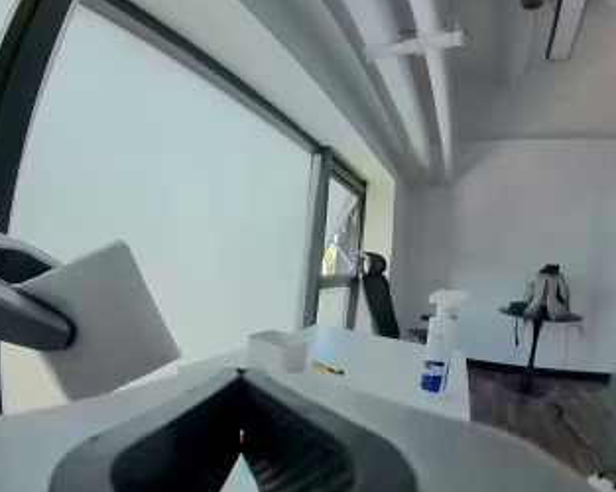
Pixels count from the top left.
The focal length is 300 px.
[request] what is distance of the spray bottle @ [439, 353] to the camera
[reply] 657 mm
[request] What's the depth of the surface at [119, 174] in this frame?
[reply] 785 mm
[request] From the camera's point of view, which is nearer: the packet @ [103, 315] or the surface at [246, 48]?
[reply] the packet @ [103, 315]
[request] Estimate how far from the lens the surface at [339, 317] is.
[reply] 2798 mm
[request] Kindly provide the distance between the packet @ [103, 315] and the surface at [119, 174].
[reply] 811 mm
[request] Find the depth of the surface at [298, 54].
[reply] 1008 mm
